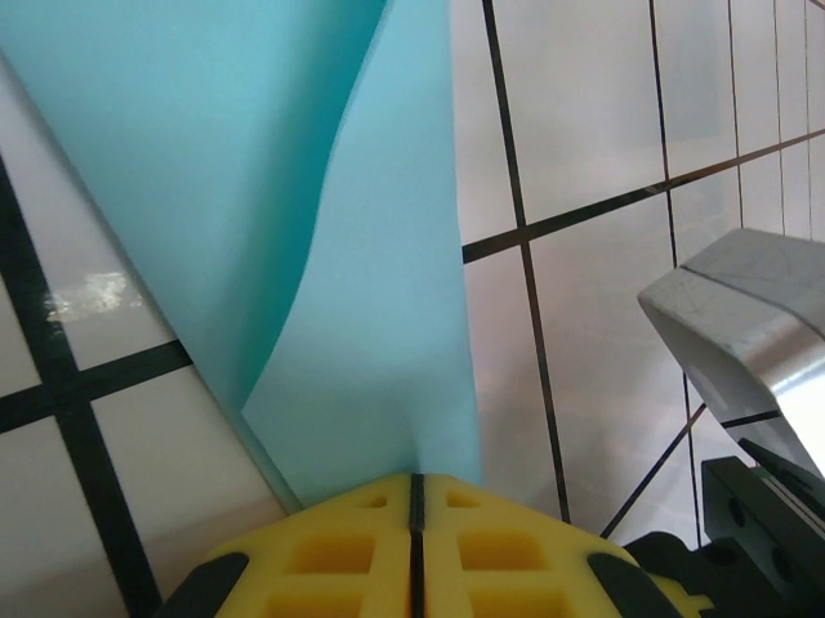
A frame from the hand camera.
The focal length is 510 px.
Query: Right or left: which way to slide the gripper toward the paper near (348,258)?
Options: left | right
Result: left
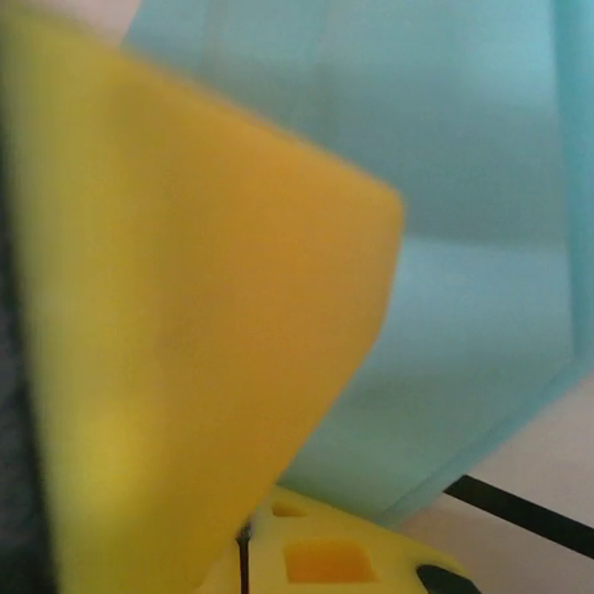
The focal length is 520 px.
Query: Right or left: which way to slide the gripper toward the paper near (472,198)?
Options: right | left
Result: right
